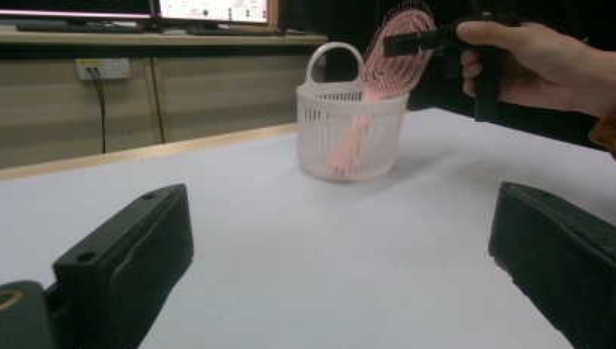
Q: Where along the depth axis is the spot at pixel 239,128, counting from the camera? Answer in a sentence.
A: It's roughly 1676 mm from the lens.
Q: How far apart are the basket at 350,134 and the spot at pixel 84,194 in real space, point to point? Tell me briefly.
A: Close to 270 mm.
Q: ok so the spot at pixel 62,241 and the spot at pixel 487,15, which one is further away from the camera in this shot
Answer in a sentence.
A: It's the spot at pixel 487,15.
